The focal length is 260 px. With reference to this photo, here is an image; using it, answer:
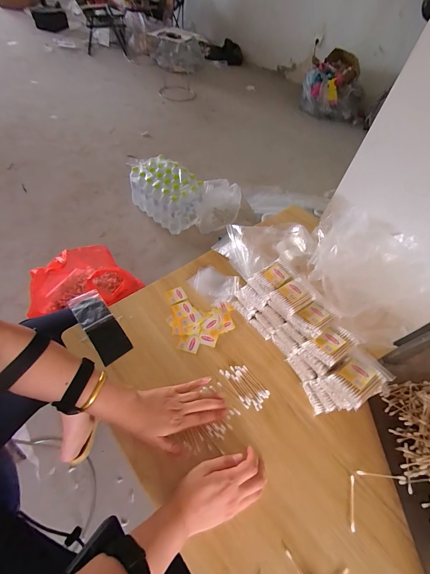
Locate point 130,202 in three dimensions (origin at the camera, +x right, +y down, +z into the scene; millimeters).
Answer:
(-510, -510, 1581)

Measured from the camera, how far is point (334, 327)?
0.472 metres

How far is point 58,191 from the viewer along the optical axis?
5.240 ft

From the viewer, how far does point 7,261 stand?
1.266m

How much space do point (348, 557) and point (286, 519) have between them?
0.314 feet

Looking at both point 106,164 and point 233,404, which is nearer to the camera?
point 233,404

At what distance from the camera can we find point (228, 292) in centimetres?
63.0

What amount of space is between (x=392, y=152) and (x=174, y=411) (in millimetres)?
761

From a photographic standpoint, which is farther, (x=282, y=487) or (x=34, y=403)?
(x=34, y=403)

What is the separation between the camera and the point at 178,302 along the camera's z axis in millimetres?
616

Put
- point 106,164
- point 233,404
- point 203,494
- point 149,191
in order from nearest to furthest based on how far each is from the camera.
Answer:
point 203,494
point 233,404
point 149,191
point 106,164

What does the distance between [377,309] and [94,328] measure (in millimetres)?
634

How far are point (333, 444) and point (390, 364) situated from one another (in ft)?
0.592

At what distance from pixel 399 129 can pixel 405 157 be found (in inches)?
2.69

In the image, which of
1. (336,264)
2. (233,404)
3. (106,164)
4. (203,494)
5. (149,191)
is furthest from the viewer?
(106,164)

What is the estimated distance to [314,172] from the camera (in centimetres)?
215.7

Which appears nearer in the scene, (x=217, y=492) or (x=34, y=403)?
(x=217, y=492)

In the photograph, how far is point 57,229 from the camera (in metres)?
1.404

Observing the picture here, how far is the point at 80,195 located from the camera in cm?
162.3

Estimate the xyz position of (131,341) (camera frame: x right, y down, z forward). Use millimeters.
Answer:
(-177, 115, 554)

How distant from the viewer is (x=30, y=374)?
0.340 metres

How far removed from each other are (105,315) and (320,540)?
0.543 metres

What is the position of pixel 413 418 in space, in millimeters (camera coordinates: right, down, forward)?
(359, 238, 474)
